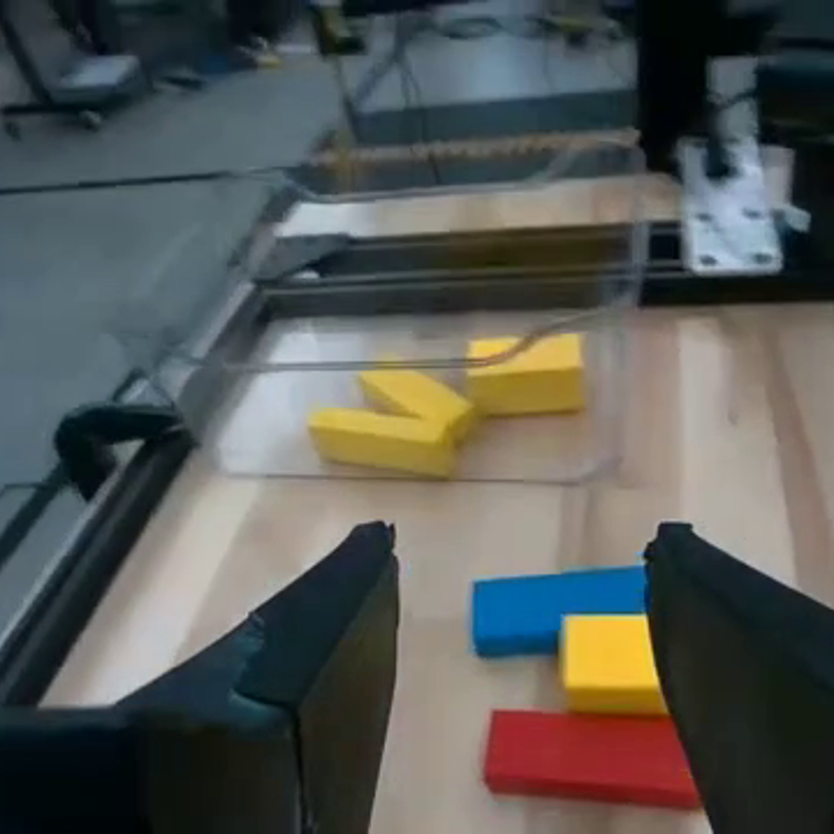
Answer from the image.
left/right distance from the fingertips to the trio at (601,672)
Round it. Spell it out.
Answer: Right four centimetres.
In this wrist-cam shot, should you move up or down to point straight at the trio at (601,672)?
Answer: Down.
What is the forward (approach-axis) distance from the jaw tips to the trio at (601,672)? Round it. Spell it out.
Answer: Twelve centimetres.
